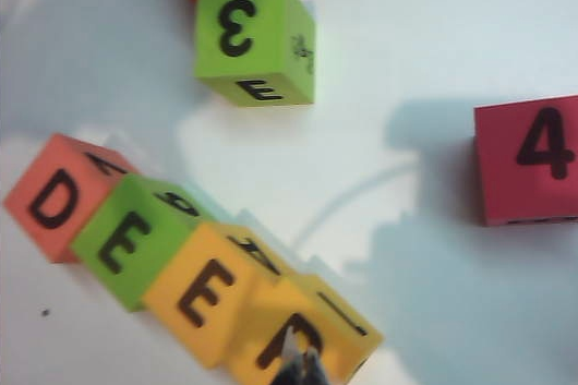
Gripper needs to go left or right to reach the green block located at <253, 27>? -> Left.
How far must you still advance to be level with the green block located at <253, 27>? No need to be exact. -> Approx. 7 in.
